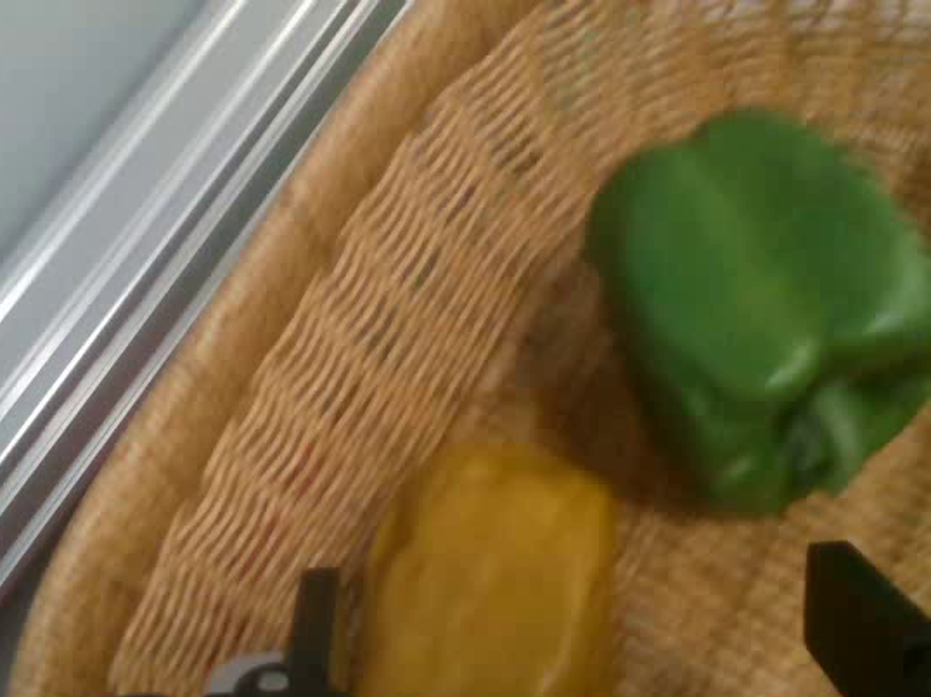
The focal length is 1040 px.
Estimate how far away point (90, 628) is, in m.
0.230
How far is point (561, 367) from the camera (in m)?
0.288
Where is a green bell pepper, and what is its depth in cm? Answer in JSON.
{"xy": [758, 327], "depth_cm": 22.0}
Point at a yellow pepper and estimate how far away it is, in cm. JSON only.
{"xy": [490, 590], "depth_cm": 22.6}
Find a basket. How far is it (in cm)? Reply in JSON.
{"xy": [345, 345], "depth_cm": 27.1}
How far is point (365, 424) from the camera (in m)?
0.273
